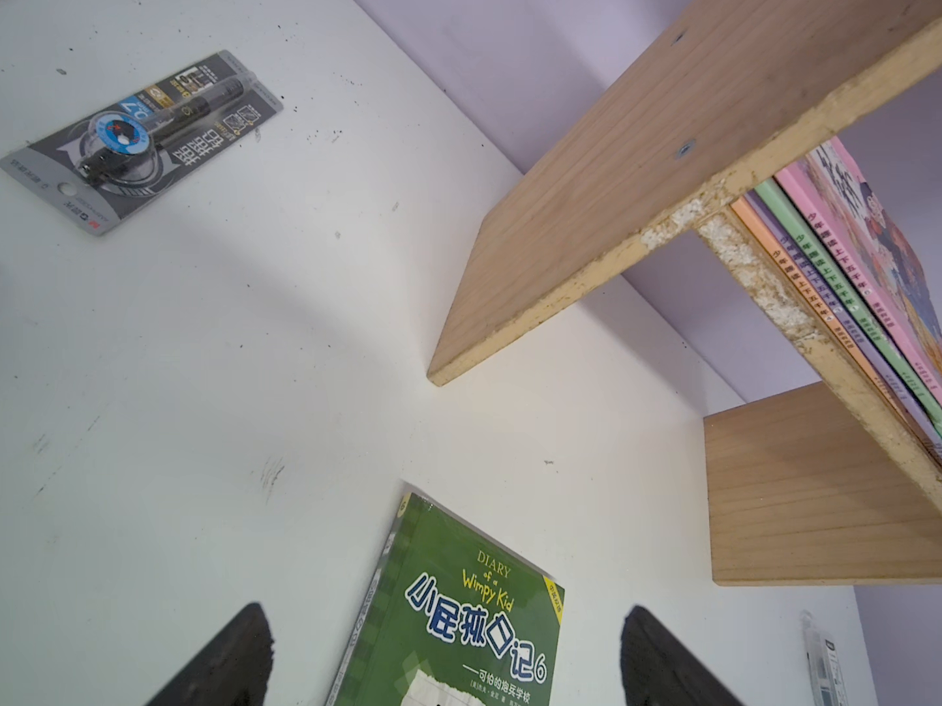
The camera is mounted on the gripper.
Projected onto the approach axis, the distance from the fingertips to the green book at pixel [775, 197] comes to thirteen centimetres.
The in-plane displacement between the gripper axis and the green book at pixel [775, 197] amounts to fourteen centimetres to the right and seven centimetres up.
